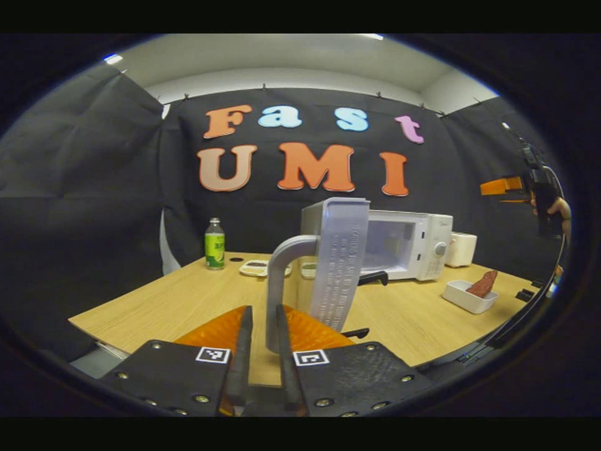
> Compute the depth of the spot at (100,289) in camera coordinates.
460 millimeters
> Measured from the camera, is the spot at (114,180) farther than the spot at (333,114)? True or false?
false
> Looking at this photo, is the spot at (326,346) farther from the camera than the spot at (133,122)? True or false?
false
> In this picture, how far from the camera is the spot at (376,263)?
619 millimeters
